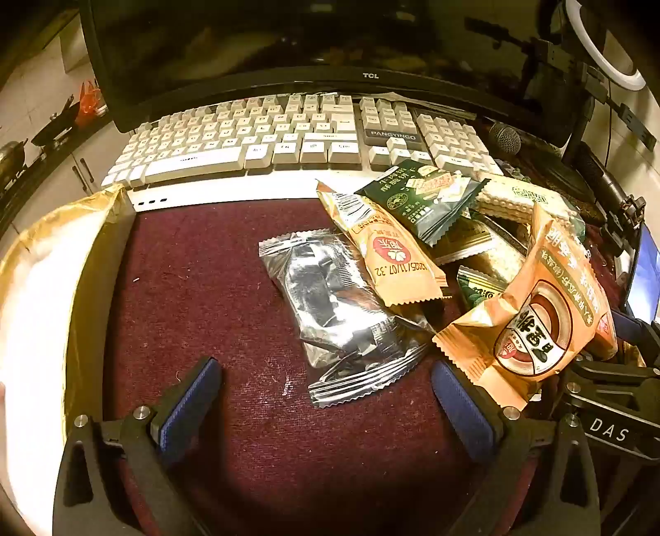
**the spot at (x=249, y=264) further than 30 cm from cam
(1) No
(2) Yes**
1

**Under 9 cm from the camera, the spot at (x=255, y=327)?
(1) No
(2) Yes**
1

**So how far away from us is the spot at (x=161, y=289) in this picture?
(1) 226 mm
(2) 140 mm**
2

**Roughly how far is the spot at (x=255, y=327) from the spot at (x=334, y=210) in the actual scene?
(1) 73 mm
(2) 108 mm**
1

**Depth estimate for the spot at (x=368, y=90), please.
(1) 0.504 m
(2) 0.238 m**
2

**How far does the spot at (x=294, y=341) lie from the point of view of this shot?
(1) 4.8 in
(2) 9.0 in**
1

